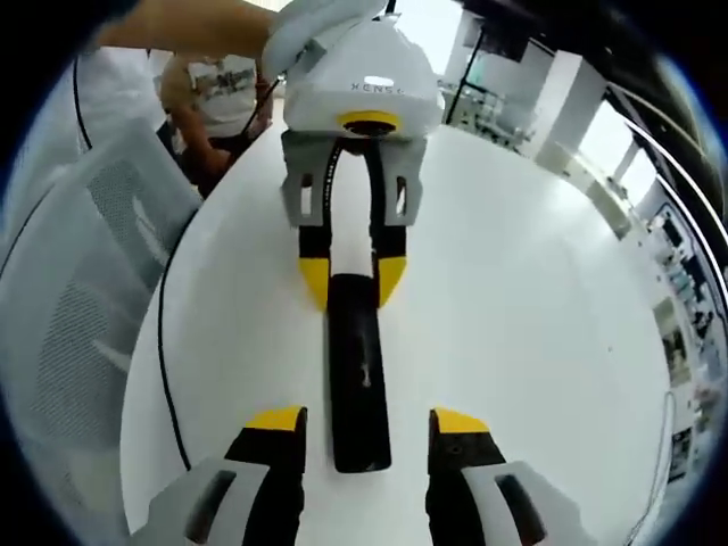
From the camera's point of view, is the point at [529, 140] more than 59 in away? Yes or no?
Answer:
yes
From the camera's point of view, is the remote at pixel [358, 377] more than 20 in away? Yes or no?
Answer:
no
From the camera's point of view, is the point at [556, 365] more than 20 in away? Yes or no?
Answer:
no
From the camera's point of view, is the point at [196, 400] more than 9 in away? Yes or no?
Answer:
no
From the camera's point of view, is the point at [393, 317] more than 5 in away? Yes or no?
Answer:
yes
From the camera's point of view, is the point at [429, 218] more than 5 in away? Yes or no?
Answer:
yes
